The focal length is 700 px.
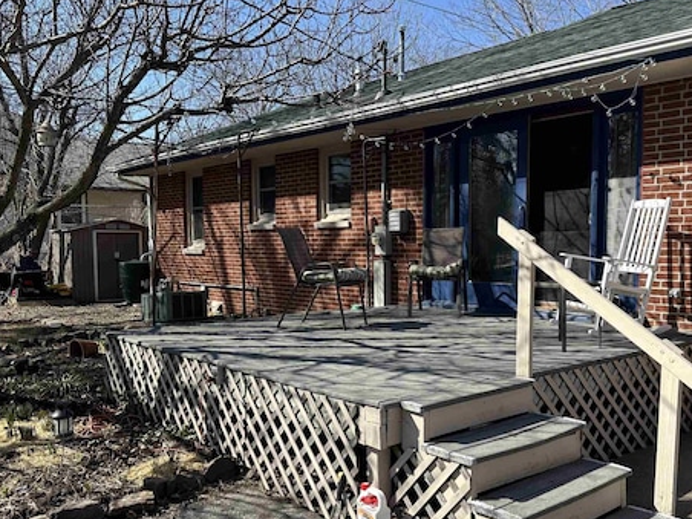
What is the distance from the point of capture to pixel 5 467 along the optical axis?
4.10 meters

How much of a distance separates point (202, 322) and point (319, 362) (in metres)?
3.12

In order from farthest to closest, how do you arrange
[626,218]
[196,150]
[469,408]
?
[196,150]
[626,218]
[469,408]

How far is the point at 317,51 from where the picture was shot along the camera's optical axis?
6601 millimetres

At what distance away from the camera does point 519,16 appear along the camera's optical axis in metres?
19.7

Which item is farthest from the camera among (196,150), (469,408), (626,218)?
(196,150)

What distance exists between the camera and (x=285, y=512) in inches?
143

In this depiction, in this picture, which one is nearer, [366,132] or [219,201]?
[366,132]

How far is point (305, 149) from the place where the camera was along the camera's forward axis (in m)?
9.20

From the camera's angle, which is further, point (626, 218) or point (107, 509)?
point (626, 218)

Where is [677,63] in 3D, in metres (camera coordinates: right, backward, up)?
(2.36, -4.91, 1.40)

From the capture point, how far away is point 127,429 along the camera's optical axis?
196 inches

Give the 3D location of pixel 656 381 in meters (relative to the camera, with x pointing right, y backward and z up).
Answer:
(2.15, -4.72, -0.85)

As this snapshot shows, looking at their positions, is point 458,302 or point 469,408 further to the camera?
point 458,302

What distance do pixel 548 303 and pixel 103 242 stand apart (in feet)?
36.0

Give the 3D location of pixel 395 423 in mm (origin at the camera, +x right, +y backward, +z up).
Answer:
(233, -3213, -764)

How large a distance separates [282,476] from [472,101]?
13.0 ft

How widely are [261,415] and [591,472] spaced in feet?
6.13

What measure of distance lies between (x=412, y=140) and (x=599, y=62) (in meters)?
2.82

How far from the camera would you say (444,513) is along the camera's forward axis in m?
2.99

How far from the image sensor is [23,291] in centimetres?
1425

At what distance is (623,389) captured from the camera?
443 centimetres

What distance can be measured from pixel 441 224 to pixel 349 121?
1.46 m
